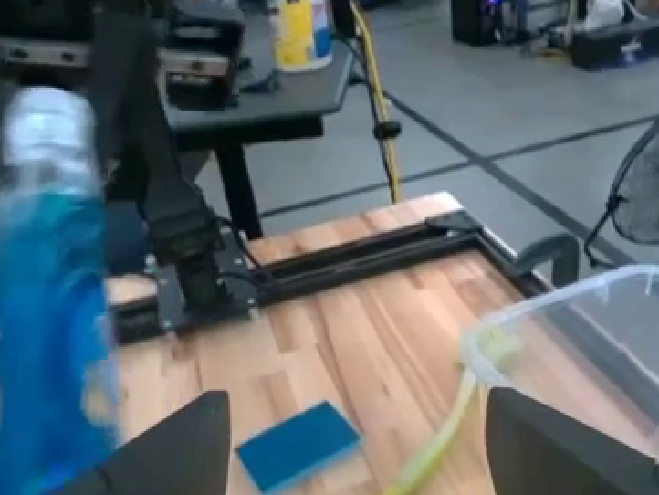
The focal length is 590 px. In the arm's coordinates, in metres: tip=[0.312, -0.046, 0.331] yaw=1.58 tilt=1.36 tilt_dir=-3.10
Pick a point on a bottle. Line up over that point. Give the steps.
Bottle: pixel (53, 364)
Where the gripper would land: below the image
Gap right in the image ≈ -0.098 m
Gap up in the image ≈ 0.070 m
Image right, in the arm's axes = (cos(yaw), sin(yaw)) = (cos(1.58), sin(1.58)) = (-0.009, 1.000)
Image up, in the arm's axes = (-sin(yaw), cos(yaw)) = (-1.000, -0.009)
Move = gap right × image right + gap up × image up = -0.098 × (-0.009, 1.000) + 0.070 × (-1.000, -0.009) = (-0.069, -0.099) m
Goal = tip + move = (0.312, -0.046) + (-0.069, -0.099) = (0.243, -0.145) m
Length of the move = √((-0.069)² + (-0.099)²) = 0.121 m
Lined up before moving (within 0.02 m)? 0.121 ≥ 0.02, so no
